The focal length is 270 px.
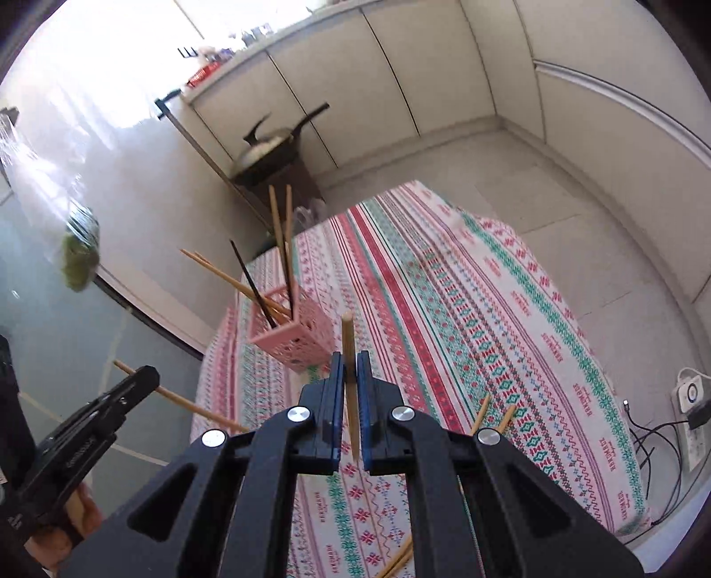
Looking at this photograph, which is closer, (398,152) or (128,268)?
(128,268)

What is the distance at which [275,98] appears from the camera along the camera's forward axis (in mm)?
871

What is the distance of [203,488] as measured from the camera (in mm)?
46

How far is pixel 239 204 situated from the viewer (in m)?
1.046

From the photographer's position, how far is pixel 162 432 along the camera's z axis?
0.371 meters

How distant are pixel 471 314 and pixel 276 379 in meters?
0.289

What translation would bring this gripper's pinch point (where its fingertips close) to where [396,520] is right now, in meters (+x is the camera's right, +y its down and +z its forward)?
(0.045, 0.195, 0.077)

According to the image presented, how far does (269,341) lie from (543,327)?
32.1 centimetres

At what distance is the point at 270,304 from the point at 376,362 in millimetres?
156

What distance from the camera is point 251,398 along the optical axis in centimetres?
38.4

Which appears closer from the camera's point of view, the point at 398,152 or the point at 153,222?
the point at 153,222

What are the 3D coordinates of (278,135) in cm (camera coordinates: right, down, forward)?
(-25.6, -55.7, 82.7)

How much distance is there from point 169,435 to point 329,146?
116.9 cm

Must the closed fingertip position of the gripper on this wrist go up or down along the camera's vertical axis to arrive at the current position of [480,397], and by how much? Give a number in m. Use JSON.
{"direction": "down", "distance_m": 0.072}

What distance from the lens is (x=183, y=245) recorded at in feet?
2.288

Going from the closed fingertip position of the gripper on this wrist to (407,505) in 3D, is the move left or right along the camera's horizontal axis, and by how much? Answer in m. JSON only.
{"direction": "right", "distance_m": 0.056}

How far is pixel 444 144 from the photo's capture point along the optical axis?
108.4 centimetres

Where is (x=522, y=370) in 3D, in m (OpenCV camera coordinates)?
(0.184, 0.082, 0.244)

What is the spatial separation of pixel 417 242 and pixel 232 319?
0.398 m

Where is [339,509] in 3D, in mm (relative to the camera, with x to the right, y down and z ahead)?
(-13, 239, 235)

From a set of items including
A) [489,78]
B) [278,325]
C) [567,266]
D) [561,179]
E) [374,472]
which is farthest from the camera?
[489,78]

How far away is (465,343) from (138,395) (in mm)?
320

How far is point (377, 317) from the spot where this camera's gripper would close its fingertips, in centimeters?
24.8

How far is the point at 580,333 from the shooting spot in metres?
0.229

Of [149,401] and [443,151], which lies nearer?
[149,401]

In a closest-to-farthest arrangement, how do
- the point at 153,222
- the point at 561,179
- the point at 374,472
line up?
the point at 374,472
the point at 153,222
the point at 561,179

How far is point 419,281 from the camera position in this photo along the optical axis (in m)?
0.377
